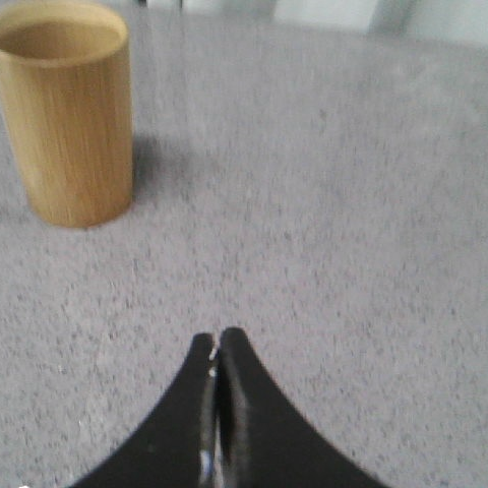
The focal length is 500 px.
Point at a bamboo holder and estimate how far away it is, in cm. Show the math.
Pixel: (63, 113)
Endpoints: (6, 127), (131, 92)
Apparent span = sqrt((131 - 6)^2 + (127 - 92)^2) = 130 px
Actual span ≈ 7.9 cm
Distance = focal length * actual span / apparent span = 500 * 7.9 / 130 = 30.4 cm
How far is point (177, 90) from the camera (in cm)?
50.3
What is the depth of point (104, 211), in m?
0.361
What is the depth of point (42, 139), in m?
0.301
